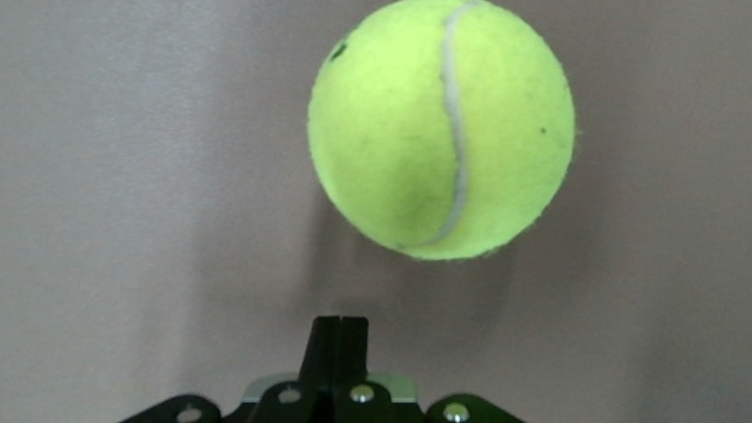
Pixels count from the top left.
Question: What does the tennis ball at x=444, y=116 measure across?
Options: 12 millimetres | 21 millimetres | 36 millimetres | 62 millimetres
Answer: 62 millimetres

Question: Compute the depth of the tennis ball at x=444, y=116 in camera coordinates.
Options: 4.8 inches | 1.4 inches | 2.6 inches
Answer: 4.8 inches

